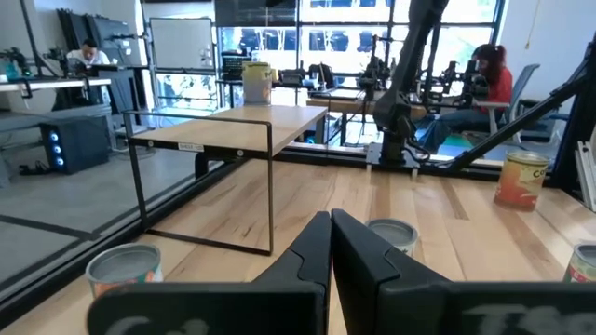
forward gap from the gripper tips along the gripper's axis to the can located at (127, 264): 6.4 inches
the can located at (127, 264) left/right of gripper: left
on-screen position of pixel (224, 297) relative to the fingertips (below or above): below
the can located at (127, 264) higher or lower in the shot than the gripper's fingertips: lower
